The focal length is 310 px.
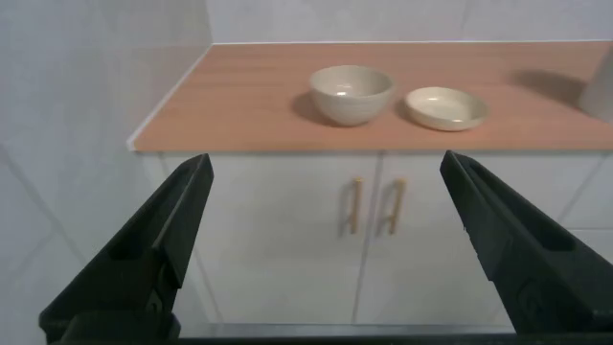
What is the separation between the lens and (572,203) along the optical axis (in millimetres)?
552

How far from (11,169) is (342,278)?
599 millimetres

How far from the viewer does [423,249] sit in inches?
25.10

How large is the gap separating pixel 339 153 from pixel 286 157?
0.274 feet

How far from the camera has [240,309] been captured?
79.3cm

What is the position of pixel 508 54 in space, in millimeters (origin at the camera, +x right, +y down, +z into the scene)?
(541, -326, 824)

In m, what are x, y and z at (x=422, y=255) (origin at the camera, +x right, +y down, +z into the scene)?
(0.244, 0.166, 0.648)

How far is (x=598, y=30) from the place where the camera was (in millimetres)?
869

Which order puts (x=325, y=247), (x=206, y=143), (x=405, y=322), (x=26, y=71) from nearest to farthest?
(x=26, y=71), (x=206, y=143), (x=325, y=247), (x=405, y=322)

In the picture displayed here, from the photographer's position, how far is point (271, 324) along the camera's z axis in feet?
2.772

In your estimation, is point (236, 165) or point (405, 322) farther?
point (405, 322)

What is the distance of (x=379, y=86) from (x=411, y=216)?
246 millimetres

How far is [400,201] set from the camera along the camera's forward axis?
0.544 metres

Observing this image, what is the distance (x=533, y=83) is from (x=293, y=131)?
0.595 m

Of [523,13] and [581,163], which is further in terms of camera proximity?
[523,13]

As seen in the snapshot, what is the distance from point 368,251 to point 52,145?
0.541 m

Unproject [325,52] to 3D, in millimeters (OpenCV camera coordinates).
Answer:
(53, -343, 862)

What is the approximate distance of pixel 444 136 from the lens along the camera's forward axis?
1.655ft

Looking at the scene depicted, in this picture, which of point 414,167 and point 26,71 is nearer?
point 26,71

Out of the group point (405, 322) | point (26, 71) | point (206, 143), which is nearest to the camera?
point (26, 71)

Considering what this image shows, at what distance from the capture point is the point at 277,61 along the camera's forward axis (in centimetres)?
80.3

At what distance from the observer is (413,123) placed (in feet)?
1.796

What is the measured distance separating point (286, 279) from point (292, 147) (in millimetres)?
358
